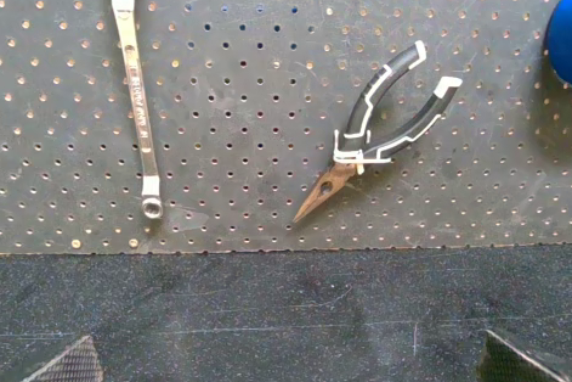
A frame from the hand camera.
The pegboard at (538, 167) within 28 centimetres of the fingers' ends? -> Nope.
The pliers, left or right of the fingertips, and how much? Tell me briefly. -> Something like 4.5 centimetres right.
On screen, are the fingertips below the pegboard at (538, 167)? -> Yep.
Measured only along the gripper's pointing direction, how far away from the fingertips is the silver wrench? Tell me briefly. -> I'd say 21.9 centimetres.
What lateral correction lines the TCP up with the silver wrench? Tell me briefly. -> From here, 11.8 centimetres left.
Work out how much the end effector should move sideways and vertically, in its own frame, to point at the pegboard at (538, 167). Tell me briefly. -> You'd move 22.2 centimetres right and 5.0 centimetres down.
